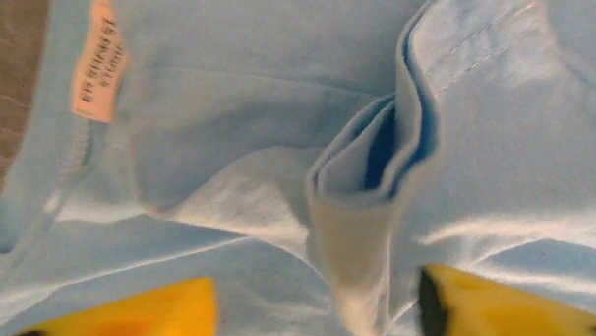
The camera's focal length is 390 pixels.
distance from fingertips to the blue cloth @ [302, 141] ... 4 cm.
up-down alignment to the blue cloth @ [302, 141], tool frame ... Up: 2 cm.
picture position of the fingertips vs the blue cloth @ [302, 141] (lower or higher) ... Lower.
